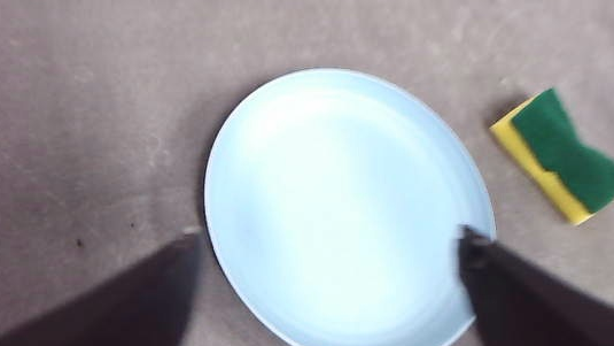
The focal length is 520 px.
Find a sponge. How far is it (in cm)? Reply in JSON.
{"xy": [581, 178], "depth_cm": 41.4}
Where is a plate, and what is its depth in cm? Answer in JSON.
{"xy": [343, 189], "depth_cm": 36.7}
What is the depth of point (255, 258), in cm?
32.1
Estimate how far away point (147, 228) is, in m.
0.308
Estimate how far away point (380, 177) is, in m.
0.382
